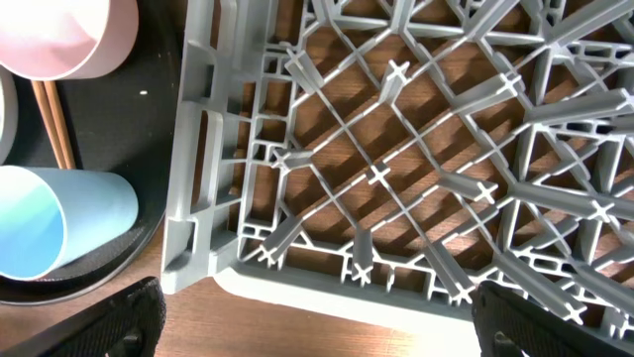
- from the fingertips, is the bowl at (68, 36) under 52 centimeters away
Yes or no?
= yes
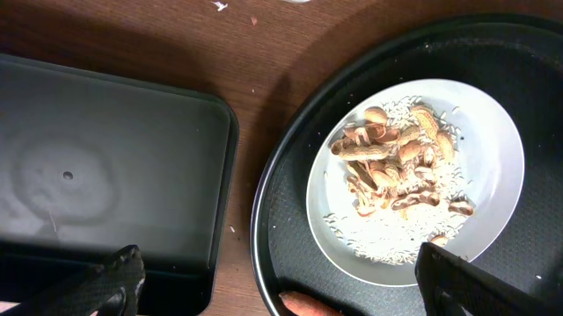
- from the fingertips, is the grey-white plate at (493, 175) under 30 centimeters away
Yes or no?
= yes
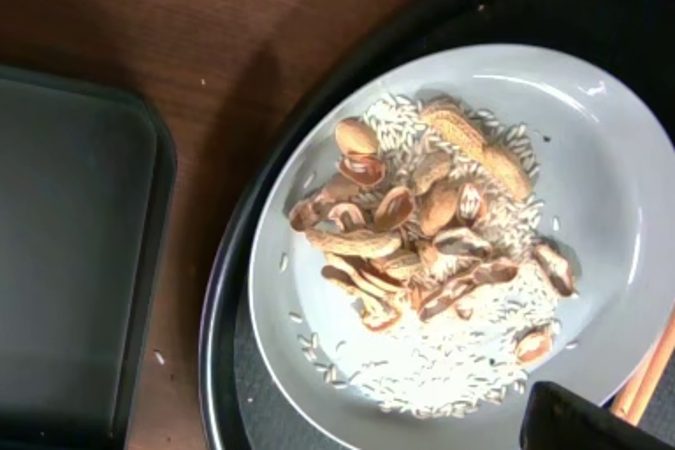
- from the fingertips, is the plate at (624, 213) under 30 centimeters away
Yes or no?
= yes
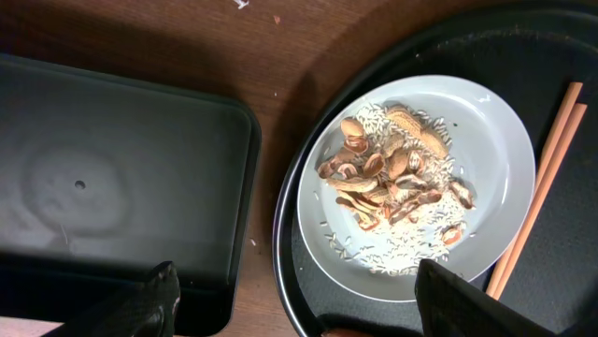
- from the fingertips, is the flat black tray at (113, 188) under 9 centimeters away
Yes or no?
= no
